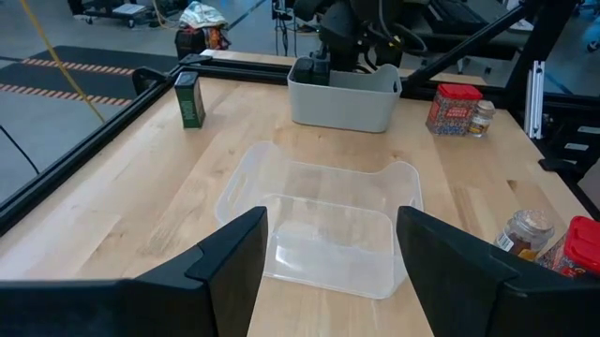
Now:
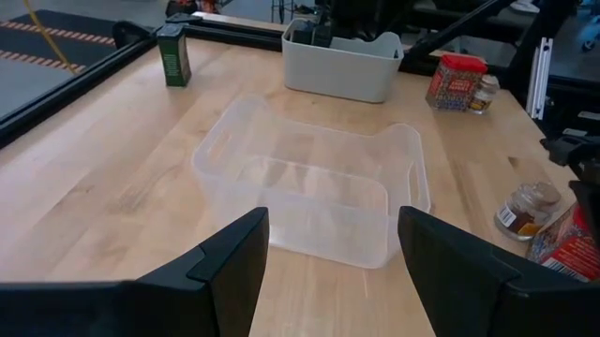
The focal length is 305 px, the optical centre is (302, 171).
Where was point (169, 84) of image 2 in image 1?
[186, 126]
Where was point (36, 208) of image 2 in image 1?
[78, 254]
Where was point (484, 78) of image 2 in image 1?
[480, 104]
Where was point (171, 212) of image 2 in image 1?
hidden
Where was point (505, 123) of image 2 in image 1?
[504, 144]
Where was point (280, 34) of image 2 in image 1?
[285, 69]
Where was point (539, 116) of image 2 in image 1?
[537, 135]
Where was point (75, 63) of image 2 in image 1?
[91, 94]
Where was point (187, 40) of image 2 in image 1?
[200, 80]
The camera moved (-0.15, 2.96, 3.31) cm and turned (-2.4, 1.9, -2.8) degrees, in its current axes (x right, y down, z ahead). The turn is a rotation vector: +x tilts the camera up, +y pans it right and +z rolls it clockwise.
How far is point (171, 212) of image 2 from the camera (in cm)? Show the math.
In image 1: hidden, so can't triangulate
Estimated depth ≈ 30.5 cm
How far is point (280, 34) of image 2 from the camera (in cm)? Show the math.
In image 1: (285, 69)
Lens distortion: small
Without the rotation = (285, 69) rotated by (2.4, -1.9, 2.8) degrees = (280, 53)
Disparity in y = 53 − 34 = 19 px
Pixels from centre = 53 − 171 = -118 px
Depth = (focal length × move down − pixels from centre × move ahead) ÷ disparity = (305 × 2.96 − (-118) × 3.31) ÷ 19 = (902.8 − (-390.58)) ÷ 19 = 1293.38 ÷ 19 = 68.1 cm
